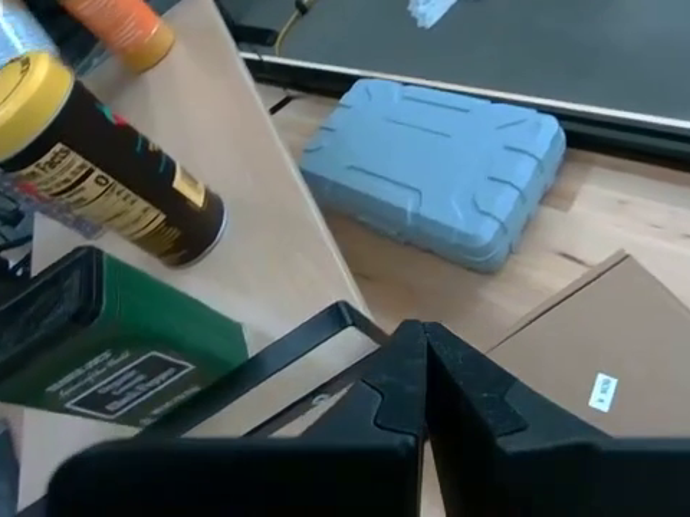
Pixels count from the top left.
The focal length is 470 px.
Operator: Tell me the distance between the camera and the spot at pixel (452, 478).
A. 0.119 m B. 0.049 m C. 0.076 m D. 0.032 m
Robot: C. 0.076 m
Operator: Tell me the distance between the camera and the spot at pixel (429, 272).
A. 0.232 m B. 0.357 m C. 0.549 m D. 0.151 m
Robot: B. 0.357 m
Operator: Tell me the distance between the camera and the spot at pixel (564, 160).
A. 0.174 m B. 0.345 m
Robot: B. 0.345 m
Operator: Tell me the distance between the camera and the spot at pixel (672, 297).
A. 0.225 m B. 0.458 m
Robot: A. 0.225 m
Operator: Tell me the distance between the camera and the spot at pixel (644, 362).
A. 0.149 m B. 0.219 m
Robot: B. 0.219 m
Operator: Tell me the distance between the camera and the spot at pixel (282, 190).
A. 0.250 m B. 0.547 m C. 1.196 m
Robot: A. 0.250 m
